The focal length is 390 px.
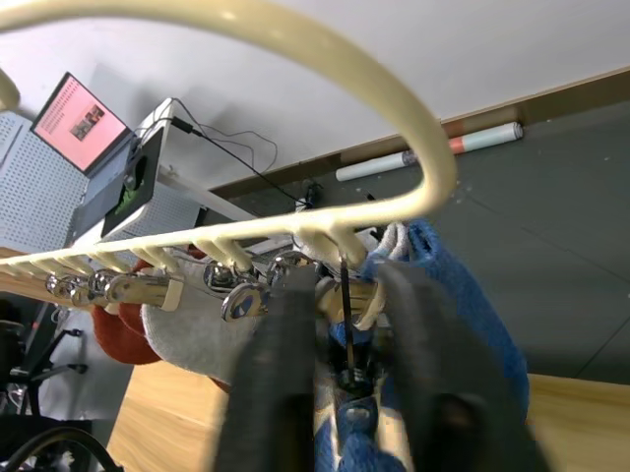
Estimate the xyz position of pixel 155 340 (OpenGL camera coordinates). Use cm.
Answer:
(-8.2, -5.5, -19.6)

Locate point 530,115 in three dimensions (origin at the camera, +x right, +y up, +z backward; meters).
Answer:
(0.578, 0.319, -1.032)

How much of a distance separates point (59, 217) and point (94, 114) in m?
0.608

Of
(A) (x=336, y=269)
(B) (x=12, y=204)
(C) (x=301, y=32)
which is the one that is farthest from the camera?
(B) (x=12, y=204)

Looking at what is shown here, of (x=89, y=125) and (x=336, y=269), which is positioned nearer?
(x=336, y=269)

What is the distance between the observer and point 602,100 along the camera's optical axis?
3.070 ft

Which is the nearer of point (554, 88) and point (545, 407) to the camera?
point (545, 407)

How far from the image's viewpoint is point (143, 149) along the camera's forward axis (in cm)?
110.2

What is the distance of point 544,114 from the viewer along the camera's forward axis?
101.6cm

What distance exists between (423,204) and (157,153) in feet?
3.453

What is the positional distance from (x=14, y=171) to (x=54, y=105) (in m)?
0.451

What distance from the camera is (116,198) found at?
1.088 m

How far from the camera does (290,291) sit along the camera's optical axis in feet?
0.273

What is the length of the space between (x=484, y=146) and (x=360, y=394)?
115.7cm

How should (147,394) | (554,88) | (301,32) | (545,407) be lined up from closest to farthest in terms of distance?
(301,32), (545,407), (147,394), (554,88)

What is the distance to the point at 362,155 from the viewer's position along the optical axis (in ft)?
4.586

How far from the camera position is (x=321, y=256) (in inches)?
3.91

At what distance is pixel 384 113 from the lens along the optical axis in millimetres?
82

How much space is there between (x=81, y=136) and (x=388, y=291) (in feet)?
4.729

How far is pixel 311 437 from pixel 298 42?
0.232 feet

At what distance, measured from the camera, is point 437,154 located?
8.6 centimetres

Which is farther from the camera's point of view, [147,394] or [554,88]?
[554,88]

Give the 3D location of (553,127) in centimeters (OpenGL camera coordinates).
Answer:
(63.1, 28.2, -101.3)
